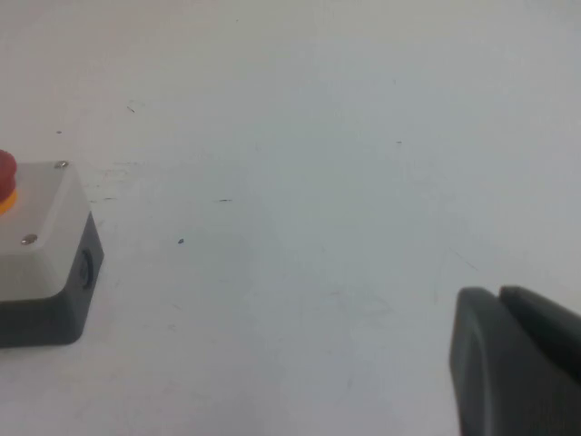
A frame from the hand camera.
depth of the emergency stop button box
25.1 cm.
